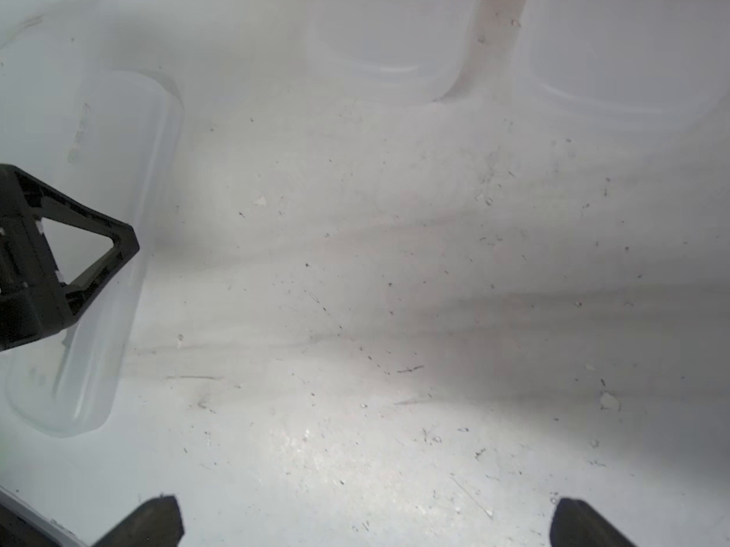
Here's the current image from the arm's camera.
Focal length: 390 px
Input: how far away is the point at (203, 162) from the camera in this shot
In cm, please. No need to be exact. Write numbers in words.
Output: Twenty-five centimetres.
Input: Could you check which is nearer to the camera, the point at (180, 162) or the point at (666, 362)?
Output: The point at (666, 362).
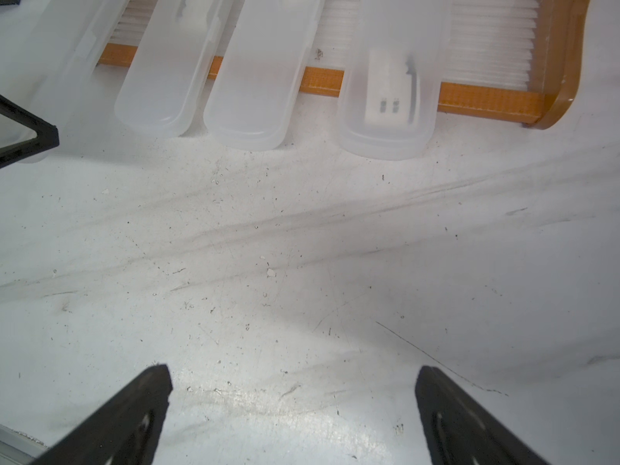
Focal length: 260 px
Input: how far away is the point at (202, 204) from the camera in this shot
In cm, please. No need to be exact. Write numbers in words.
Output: Twenty-five centimetres.
